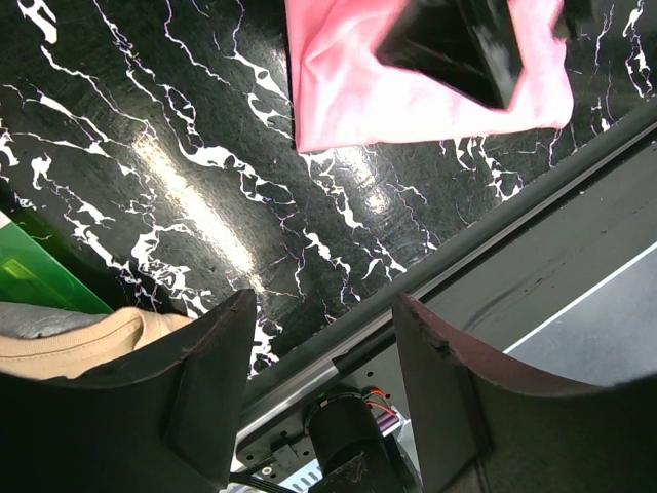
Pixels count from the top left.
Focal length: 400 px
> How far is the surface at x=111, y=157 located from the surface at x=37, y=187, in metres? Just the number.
0.049
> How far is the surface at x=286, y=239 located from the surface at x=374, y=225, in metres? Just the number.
0.073
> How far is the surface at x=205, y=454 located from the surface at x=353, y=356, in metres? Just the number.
0.302
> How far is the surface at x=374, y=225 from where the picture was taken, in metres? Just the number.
0.332
